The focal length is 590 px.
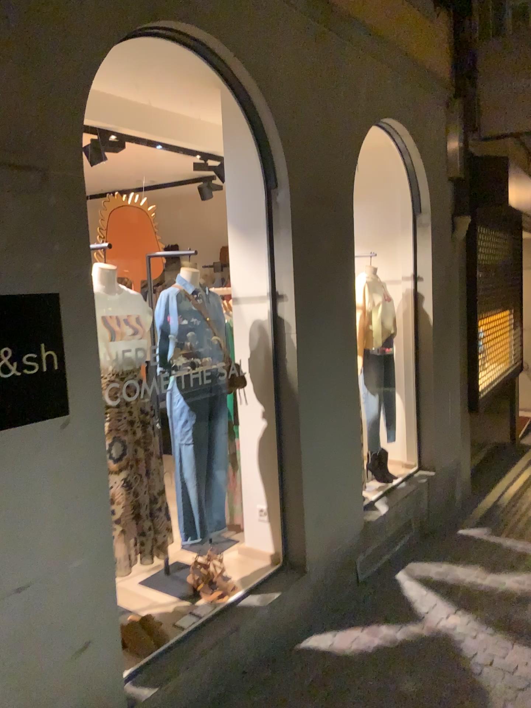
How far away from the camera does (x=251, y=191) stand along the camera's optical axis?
10.2 ft

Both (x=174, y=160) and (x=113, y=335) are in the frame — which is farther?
(x=174, y=160)

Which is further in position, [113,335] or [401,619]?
[401,619]

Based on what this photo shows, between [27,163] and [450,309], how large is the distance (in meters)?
3.75

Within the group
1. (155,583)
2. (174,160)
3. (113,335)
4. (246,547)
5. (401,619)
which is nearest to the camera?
(113,335)

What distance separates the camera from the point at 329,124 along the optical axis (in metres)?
3.24

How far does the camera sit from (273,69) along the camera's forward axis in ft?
9.39

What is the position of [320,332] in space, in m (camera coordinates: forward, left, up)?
(3.18, -0.30, 0.08)

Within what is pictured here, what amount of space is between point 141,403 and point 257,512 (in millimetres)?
1211

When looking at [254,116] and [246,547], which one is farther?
[246,547]

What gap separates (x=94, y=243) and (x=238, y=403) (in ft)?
4.10

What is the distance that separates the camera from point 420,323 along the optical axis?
472 cm

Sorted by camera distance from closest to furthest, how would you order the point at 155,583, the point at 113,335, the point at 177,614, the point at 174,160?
1. the point at 113,335
2. the point at 177,614
3. the point at 155,583
4. the point at 174,160

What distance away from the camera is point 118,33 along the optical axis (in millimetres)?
2115

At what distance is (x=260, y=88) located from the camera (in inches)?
110

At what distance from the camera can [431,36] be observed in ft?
15.0

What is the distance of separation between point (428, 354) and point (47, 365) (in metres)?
3.49

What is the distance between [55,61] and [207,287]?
1358 millimetres

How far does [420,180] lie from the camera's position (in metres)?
4.42

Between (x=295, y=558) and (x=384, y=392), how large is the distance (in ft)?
6.38

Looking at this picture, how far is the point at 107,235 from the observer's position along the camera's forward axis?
8.75 ft

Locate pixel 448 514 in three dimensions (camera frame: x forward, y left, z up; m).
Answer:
(4.85, -1.51, -1.38)

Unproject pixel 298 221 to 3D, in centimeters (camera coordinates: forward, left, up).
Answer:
(311, -18, 66)
